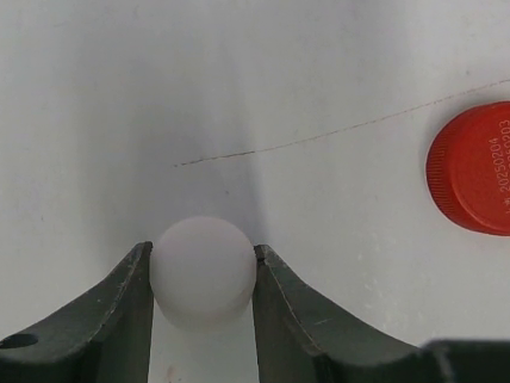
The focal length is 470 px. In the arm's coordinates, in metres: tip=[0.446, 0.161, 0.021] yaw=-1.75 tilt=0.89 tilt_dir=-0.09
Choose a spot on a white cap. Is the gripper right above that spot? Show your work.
White cap: pixel (203, 269)
Spot straight below the gripper: (204, 256)
Error right in the image ≈ 0.001 m
Error up in the image ≈ -0.003 m
Image right, in the arm's axes = (cos(yaw), sin(yaw)) = (cos(-1.75), sin(-1.75)) = (-0.178, -0.984)
Image up, in the arm's axes = (-sin(yaw), cos(yaw)) = (0.984, -0.178)
Move = error right · image right + error up · image up = 0.001 · (-0.178, -0.984) + (-0.003) · (0.984, -0.178) = (-0.003, 0.000) m
New position = tip + move = (0.446, 0.161) + (-0.003, 0.000) = (0.443, 0.161) m
Length of the move = √((-0.003)² + 0.000²) = 0.003 m
Lined up (within 0.02 m)? 0.003 < 0.02, so yes
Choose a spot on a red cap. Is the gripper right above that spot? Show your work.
Red cap: pixel (503, 167)
Spot straight below the gripper: (204, 256)
Error right in the image ≈ 0.088 m
Error up in the image ≈ 0.026 m
Image right, in the arm's axes = (cos(yaw), sin(yaw)) = (cos(-1.75), sin(-1.75)) = (-0.178, -0.984)
Image up, in the arm's axes = (-sin(yaw), cos(yaw)) = (0.984, -0.178)
Move = error right · image right + error up · image up = 0.088 · (-0.178, -0.984) + 0.026 · (0.984, -0.178) = (0.010, -0.091) m
New position = tip + move = (0.446, 0.161) + (0.010, -0.091) = (0.456, 0.070) m
Length of the move = √(0.010² + (-0.091)²) = 0.092 m
Lined up (within 0.02 m)? 0.092 ≥ 0.02, so no
